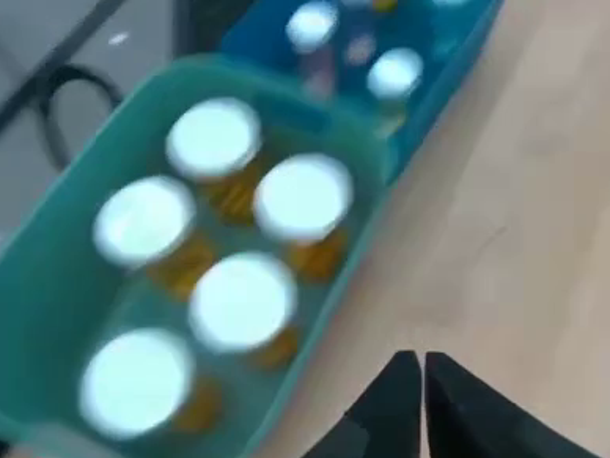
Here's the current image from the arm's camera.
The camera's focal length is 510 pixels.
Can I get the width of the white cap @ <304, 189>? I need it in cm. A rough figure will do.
5
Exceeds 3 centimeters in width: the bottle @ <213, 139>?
Yep
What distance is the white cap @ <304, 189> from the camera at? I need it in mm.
253
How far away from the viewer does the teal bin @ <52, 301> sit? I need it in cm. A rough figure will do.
26
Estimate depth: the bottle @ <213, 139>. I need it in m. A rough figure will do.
0.27
